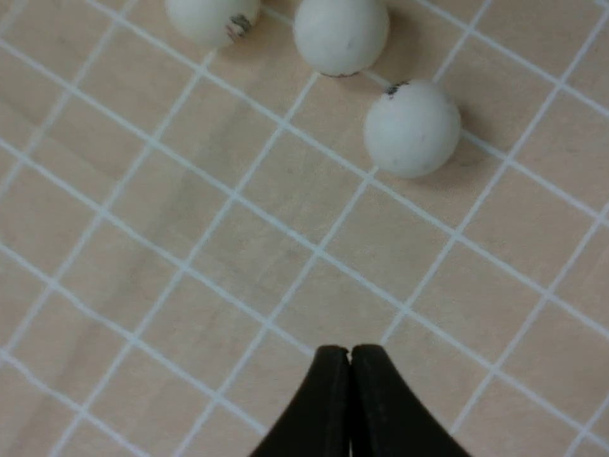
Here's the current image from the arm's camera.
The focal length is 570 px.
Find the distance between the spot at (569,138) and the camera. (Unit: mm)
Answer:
252
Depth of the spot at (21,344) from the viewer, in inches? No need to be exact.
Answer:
11
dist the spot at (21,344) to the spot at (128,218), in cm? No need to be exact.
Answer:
8
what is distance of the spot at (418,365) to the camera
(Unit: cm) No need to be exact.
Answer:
25
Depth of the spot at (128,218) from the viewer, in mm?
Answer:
273
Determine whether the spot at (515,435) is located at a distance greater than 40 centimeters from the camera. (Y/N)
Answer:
N.
